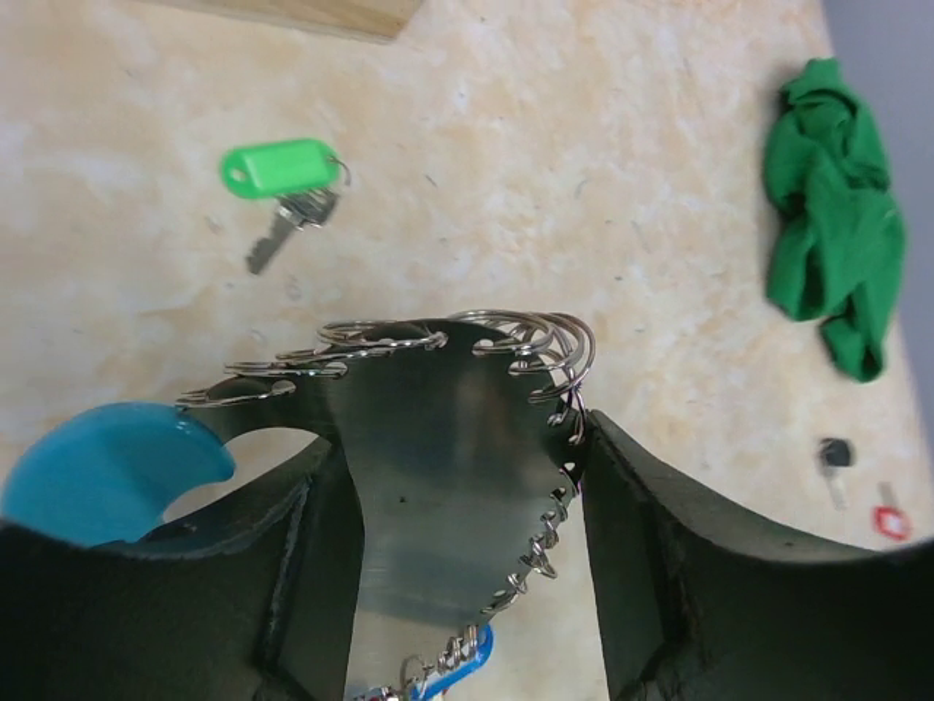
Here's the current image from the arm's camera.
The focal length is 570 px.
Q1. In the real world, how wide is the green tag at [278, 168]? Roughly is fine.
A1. 2 cm

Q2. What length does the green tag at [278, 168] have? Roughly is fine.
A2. 5 cm

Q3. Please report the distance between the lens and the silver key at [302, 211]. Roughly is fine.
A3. 24 cm

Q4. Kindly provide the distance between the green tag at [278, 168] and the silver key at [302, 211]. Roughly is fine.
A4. 2 cm

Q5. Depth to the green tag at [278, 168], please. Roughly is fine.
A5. 23 cm

